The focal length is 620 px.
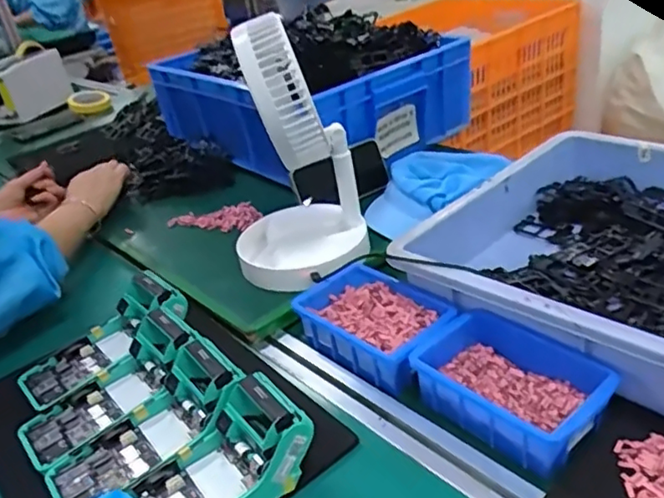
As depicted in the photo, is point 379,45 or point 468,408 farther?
point 379,45

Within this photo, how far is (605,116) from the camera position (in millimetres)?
1466

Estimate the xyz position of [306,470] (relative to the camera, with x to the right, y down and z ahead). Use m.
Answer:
(-0.020, 0.176, 0.493)

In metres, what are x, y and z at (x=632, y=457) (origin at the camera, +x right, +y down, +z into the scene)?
(0.220, 0.153, 0.455)

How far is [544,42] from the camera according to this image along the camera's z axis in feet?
4.401

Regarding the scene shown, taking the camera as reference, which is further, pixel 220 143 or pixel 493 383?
pixel 220 143

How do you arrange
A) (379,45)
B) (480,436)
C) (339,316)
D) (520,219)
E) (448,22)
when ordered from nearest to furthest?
(480,436), (339,316), (520,219), (379,45), (448,22)

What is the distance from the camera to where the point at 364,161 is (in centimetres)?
86.1

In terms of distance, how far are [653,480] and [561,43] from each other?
3.824ft

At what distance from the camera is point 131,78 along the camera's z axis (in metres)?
2.718

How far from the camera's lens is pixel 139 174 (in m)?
0.982

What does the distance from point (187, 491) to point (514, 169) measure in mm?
493

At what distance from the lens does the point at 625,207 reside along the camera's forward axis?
2.252 ft

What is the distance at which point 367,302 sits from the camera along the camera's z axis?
2.042ft

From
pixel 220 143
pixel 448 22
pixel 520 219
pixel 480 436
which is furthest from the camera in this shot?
pixel 448 22

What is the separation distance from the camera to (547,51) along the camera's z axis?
1364 millimetres

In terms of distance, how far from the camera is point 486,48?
4.050 feet

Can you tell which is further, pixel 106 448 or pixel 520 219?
pixel 520 219

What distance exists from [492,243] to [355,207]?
0.541ft

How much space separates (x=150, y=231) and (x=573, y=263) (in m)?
0.563

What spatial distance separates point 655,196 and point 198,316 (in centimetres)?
53.8

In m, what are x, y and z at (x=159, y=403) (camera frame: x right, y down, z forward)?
(-0.153, 0.137, 0.552)

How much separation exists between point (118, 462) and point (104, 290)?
0.305 meters
